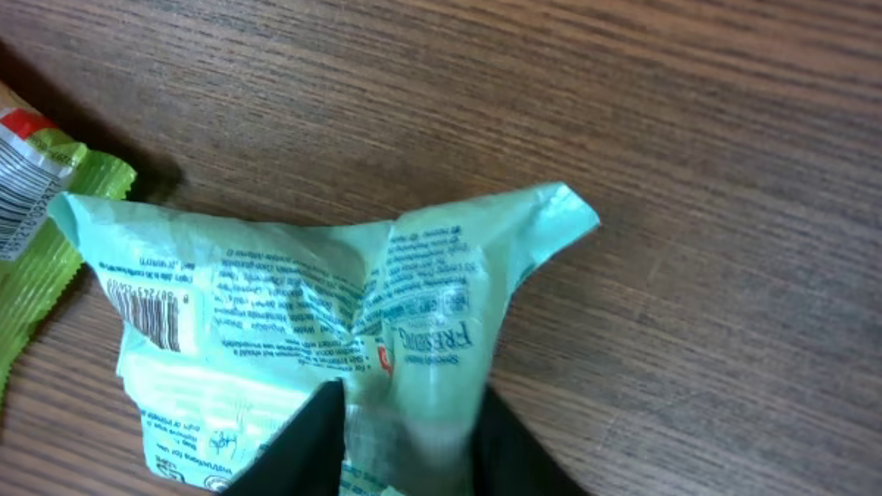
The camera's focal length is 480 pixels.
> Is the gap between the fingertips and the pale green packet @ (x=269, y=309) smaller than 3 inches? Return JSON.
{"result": true}
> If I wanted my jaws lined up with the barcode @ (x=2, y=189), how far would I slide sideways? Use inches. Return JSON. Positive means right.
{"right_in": -3.8}
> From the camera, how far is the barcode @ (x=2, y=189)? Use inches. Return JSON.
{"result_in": 4.4}
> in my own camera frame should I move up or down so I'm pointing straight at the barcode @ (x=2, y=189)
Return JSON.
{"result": "up"}
